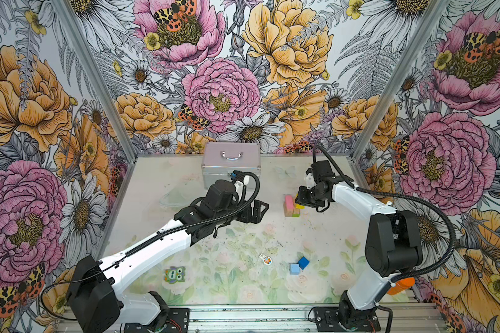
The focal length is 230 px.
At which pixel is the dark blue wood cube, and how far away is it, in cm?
(303, 262), 86.1 cm
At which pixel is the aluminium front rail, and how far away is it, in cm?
(210, 330), 74.7 cm
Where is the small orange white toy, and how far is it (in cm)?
(267, 260), 86.9 cm
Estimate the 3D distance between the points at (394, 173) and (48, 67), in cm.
131.1
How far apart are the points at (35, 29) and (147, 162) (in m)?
0.67
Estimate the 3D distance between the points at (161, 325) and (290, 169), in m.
0.85
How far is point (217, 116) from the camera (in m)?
1.10
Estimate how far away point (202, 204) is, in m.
0.59
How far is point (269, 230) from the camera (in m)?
0.96
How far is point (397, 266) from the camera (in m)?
0.49
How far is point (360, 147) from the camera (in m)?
1.22
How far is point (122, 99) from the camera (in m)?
1.02
